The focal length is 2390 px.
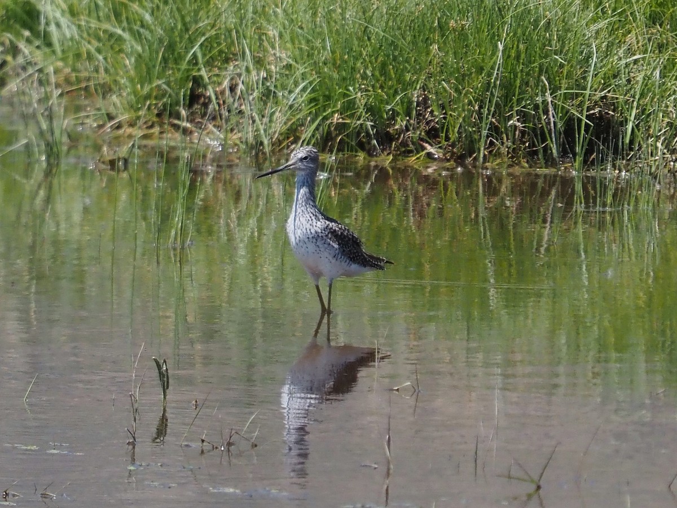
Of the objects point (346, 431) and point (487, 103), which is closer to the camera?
point (346, 431)

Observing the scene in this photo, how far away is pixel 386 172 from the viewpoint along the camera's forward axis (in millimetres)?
21984

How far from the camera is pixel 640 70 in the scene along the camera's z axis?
21734mm

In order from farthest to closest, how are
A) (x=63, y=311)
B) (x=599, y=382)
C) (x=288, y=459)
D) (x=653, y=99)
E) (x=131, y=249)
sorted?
(x=653, y=99) > (x=131, y=249) > (x=63, y=311) > (x=599, y=382) > (x=288, y=459)

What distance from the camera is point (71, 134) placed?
24.9 meters

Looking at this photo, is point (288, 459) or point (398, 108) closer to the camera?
point (288, 459)

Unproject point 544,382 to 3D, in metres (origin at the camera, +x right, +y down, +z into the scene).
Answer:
(0.91, 0.57, 10.57)

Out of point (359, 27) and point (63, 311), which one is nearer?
point (63, 311)

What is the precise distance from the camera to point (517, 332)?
12.2 m

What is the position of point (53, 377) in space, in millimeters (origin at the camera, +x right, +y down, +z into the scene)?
(-1259, 544, 10547)

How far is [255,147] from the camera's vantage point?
74.0ft

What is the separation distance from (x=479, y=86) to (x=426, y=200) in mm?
2241

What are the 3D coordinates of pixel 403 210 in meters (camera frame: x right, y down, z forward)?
(0.51, -0.34, 18.77)

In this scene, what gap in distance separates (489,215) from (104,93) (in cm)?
913

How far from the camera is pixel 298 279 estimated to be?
14.7 meters

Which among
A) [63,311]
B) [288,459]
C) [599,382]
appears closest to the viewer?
[288,459]

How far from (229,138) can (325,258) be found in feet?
33.8

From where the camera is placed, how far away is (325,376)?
10937mm

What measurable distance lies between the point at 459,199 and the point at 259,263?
4.80 meters

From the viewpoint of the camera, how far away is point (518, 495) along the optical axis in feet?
26.8

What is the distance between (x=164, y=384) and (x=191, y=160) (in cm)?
1195

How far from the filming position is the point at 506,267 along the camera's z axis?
15.0 m

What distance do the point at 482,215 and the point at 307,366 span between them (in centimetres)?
722
